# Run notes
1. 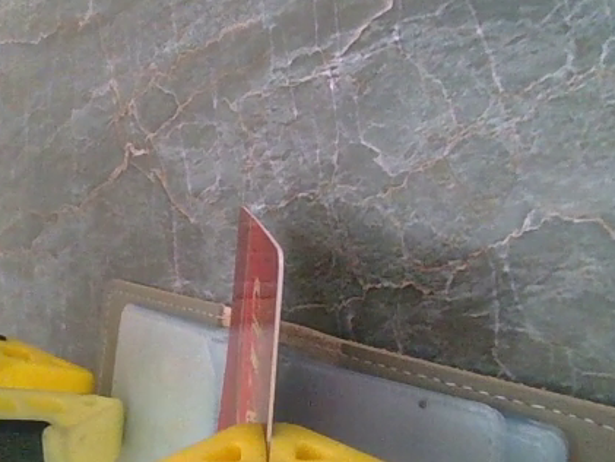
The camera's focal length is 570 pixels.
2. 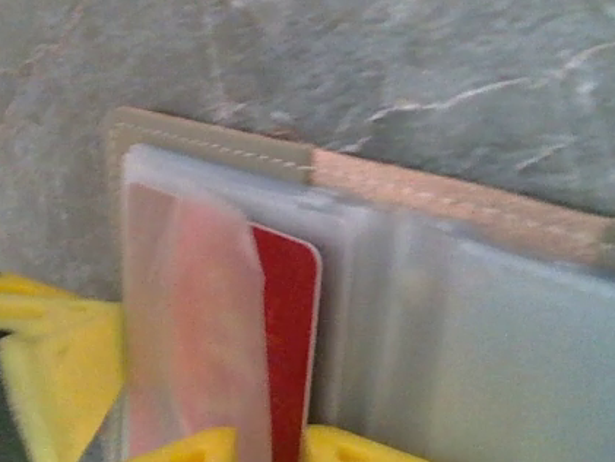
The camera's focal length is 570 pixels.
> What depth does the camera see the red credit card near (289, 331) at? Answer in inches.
about 3.8 in
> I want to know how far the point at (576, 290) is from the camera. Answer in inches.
about 2.8 in
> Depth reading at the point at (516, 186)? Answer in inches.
about 3.0 in
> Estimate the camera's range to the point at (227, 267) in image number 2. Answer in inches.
about 4.2 in
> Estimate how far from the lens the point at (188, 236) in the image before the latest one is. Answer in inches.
about 6.6 in
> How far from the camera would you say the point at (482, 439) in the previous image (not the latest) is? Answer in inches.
about 3.9 in
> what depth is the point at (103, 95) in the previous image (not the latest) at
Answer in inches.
about 8.1 in
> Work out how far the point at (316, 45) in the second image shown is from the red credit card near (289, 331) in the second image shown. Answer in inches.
about 1.9 in
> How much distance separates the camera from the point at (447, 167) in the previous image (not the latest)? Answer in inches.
about 4.6 in
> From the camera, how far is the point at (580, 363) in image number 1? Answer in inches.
about 3.9 in
